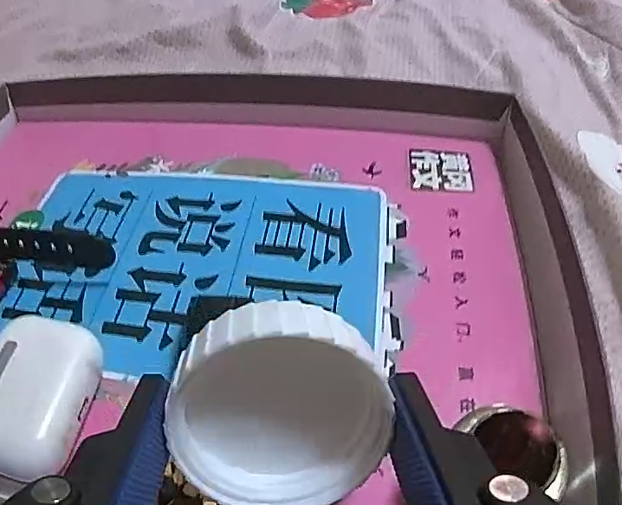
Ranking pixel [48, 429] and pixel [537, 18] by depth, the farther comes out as pixel [537, 18].
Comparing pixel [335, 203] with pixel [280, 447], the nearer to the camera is pixel [280, 447].
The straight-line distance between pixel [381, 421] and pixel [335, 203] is fifteen centimetres.
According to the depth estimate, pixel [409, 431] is ten centimetres from the camera.
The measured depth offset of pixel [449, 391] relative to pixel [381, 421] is seven centimetres.
